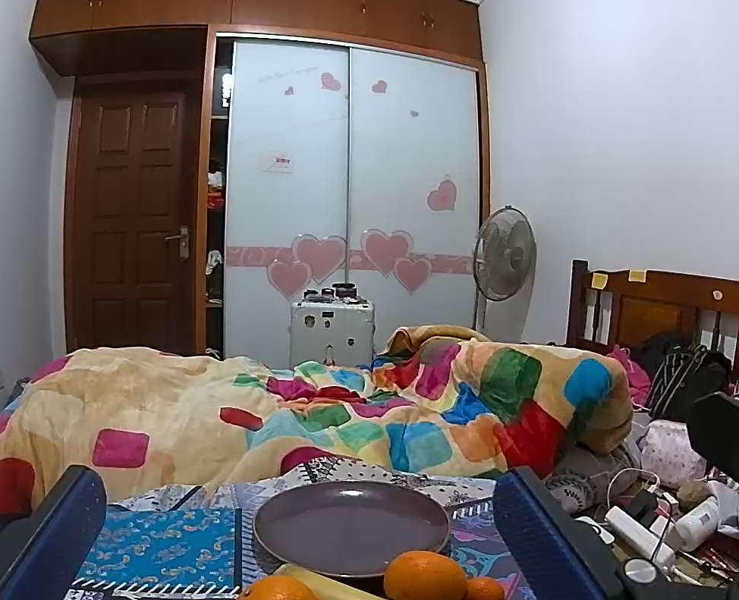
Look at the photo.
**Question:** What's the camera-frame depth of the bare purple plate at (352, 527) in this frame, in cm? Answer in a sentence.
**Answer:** Along the camera's viewing axis, the bare purple plate at (352, 527) is 43.6 centimeters out.

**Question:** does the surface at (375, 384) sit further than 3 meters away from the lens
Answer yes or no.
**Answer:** No.

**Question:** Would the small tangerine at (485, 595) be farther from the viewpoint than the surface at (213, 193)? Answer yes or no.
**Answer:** No.

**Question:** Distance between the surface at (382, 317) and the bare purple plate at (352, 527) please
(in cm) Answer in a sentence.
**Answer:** A straight line from the surface at (382, 317) to the bare purple plate at (352, 527) would be 198.4 centimeters long.

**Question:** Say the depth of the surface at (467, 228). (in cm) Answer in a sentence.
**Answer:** The surface at (467, 228) has a depth from the camera of 253.4 centimeters.

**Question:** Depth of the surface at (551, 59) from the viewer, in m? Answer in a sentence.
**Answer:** The camera sees the surface at (551, 59) at a depth of 1.914 meters.

